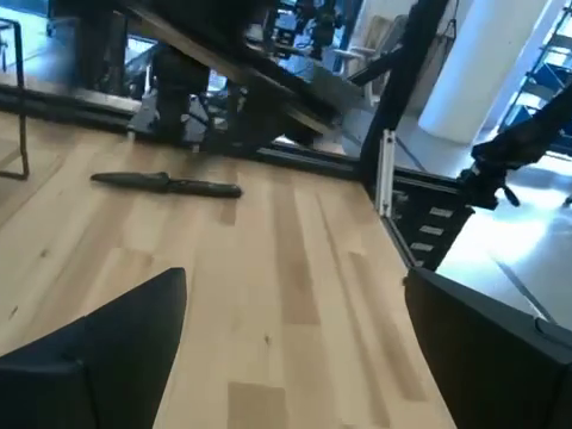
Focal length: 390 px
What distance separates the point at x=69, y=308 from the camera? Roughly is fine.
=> Roughly 32 cm
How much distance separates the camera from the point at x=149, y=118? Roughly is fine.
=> Roughly 66 cm
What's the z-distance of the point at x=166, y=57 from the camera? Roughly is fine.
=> Roughly 57 cm
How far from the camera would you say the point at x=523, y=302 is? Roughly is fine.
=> Roughly 211 cm
